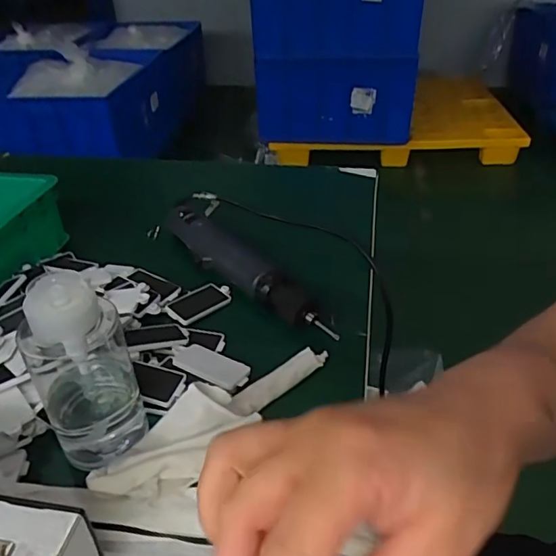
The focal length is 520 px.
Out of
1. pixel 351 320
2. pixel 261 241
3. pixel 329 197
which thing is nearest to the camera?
pixel 351 320

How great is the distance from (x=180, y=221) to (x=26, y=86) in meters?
1.913

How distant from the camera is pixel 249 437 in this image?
212mm

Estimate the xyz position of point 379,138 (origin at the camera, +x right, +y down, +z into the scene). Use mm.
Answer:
(415, -574, 2152)

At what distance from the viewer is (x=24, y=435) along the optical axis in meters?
0.377

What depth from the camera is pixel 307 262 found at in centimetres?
55.5

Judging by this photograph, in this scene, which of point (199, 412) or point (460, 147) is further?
point (460, 147)

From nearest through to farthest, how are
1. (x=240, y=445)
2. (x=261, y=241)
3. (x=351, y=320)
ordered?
(x=240, y=445)
(x=351, y=320)
(x=261, y=241)

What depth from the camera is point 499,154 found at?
2.195 metres

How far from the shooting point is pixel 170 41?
2284 millimetres

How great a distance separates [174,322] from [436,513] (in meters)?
0.339

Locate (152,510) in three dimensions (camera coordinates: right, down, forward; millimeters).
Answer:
(-78, 144, 324)

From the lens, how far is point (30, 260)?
55.8cm

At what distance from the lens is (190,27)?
2.488 meters

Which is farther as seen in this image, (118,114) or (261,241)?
(118,114)

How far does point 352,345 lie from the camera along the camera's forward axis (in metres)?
0.459

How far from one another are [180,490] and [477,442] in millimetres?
220

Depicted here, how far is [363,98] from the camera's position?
2045 mm

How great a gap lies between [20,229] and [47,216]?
40 millimetres

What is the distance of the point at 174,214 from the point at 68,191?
20.6 centimetres

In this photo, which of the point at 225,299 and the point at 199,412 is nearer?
the point at 199,412

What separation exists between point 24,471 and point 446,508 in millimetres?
308

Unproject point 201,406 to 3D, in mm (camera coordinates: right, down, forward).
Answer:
(-54, 91, 369)
